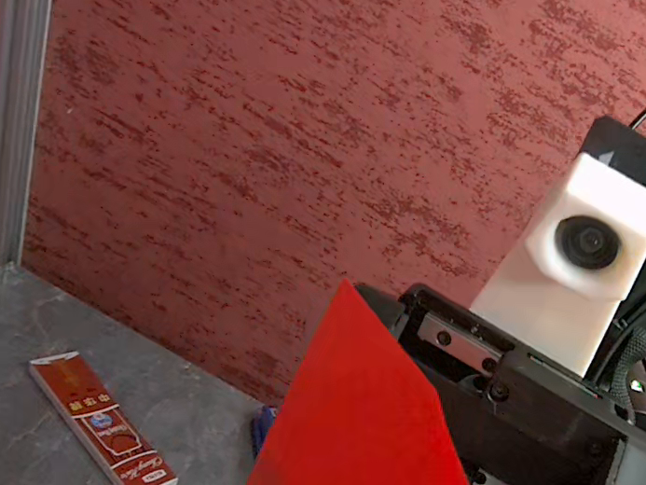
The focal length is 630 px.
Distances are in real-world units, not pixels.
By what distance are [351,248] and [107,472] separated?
1.071 ft

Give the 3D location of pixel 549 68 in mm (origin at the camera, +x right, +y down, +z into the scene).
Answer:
(222, -157, 608)

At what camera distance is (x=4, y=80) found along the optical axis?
801mm

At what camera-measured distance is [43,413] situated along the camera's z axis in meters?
0.703

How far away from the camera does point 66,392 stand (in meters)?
0.723

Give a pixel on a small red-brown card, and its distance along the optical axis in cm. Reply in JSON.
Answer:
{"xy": [104, 430], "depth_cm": 69.3}

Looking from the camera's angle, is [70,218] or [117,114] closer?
[117,114]

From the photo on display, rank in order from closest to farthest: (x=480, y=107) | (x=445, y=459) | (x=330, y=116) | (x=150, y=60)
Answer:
(x=445, y=459)
(x=480, y=107)
(x=330, y=116)
(x=150, y=60)

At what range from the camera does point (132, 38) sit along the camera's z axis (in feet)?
2.505

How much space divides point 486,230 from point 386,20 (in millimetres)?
217

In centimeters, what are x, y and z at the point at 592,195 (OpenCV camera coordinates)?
(7.8, -1.3, 17.4)

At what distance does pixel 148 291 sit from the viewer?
85.8 cm

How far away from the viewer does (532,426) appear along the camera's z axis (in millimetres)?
213

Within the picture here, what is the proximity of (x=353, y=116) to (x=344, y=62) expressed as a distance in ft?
0.160

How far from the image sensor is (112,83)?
78.8cm

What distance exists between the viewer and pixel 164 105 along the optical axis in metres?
0.772

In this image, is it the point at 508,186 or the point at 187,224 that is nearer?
the point at 508,186

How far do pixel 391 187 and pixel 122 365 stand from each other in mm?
369
